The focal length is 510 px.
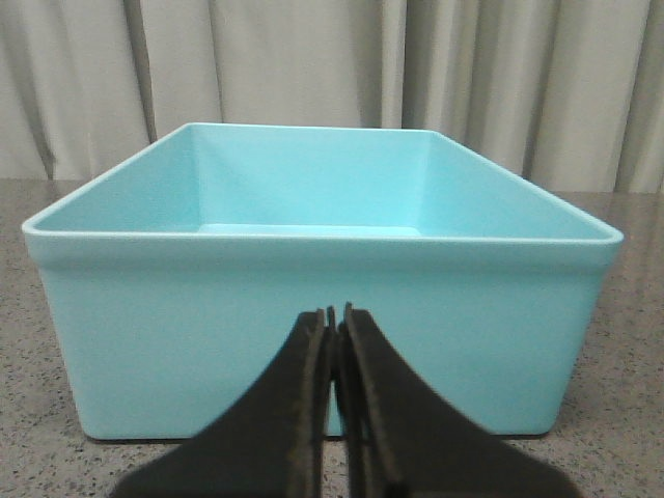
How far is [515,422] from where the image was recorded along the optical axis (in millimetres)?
237

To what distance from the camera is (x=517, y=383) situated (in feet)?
0.75

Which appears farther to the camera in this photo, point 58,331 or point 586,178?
point 586,178

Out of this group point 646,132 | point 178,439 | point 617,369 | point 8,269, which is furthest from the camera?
point 646,132

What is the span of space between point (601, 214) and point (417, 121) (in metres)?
0.26

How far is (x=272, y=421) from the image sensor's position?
2.81 inches

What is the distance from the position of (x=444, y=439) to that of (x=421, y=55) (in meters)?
0.66

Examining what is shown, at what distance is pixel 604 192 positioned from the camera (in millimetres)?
720

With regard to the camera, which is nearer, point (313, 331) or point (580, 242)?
point (313, 331)

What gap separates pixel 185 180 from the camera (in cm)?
44.7

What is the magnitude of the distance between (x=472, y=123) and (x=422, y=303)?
1.855 ft

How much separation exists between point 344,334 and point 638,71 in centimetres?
72.8

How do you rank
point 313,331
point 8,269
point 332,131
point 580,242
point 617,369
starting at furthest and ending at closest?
point 332,131 → point 8,269 → point 617,369 → point 580,242 → point 313,331

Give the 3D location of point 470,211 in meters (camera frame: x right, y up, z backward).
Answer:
(0.102, 0.011, -0.378)

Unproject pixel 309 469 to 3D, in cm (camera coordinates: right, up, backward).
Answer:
(-0.3, -3.1, -6.5)

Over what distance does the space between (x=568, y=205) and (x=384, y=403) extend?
0.688ft

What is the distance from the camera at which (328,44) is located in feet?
2.07

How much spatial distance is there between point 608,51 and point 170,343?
66.9 cm

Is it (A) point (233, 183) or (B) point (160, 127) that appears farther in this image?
(B) point (160, 127)

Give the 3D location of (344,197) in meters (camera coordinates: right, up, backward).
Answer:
(0.012, 0.028, -0.509)

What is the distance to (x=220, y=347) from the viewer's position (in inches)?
8.32

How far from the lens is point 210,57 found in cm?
62.7

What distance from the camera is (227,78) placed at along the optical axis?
65.0 centimetres
